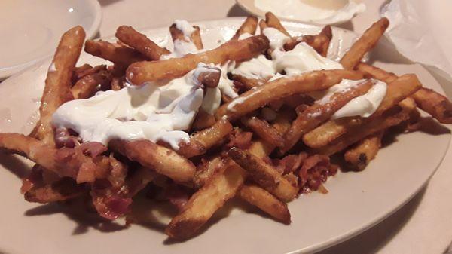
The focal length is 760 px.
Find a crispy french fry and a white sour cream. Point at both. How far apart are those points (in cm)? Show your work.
Crispy french fry: at (283, 91), depth ≈ 44.6 cm
White sour cream: at (137, 112), depth ≈ 45.2 cm
Offset in the image plane ≈ 8.7 cm
Depth offset = 45.2 - 44.6 = 0.6 cm
Distance = sqrt(offset in the image plane^2 + depth offset^2) = sqrt(8.7^2 + 0.6^2) = 8.7 cm
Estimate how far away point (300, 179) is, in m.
0.45
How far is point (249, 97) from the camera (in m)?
0.44
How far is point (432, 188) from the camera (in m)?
0.48
